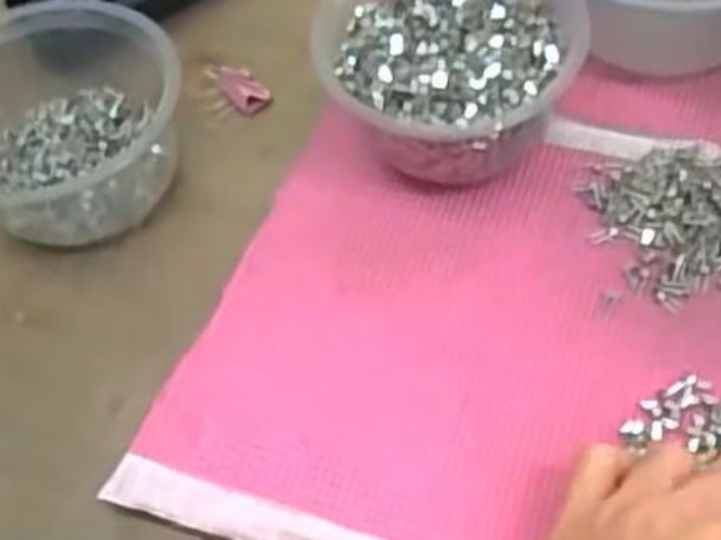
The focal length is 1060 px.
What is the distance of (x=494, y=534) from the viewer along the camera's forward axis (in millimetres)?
387

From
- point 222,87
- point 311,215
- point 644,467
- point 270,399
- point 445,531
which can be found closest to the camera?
point 644,467

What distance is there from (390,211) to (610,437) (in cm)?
14.5

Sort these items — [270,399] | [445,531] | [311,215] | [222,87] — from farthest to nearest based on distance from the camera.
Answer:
[222,87] → [311,215] → [270,399] → [445,531]

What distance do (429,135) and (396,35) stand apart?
0.065 m

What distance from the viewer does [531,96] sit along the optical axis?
43.7 centimetres

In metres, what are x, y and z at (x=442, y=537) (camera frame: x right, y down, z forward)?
(0.030, 0.099, 0.389)

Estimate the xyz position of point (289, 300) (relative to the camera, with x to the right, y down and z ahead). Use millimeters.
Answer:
(-30, 13, 460)

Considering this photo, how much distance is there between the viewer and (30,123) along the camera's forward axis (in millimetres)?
525

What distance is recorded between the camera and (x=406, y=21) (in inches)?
18.96

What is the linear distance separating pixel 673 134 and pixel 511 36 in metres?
0.091

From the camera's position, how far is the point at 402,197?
1.581ft

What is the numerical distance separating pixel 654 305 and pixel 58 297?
0.261m

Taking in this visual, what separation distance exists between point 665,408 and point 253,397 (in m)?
0.164

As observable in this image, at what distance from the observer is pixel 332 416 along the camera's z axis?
0.427m

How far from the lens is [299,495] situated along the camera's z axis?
1.329ft

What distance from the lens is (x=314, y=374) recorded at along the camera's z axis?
43.9 centimetres

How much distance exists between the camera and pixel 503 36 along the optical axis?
471mm

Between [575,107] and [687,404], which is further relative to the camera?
[575,107]

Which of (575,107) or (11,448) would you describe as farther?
(575,107)

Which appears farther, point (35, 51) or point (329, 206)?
point (35, 51)

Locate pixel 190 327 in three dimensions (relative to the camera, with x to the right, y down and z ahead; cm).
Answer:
(-7.2, 2.5, 47.0)

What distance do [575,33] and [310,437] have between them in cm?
20.2
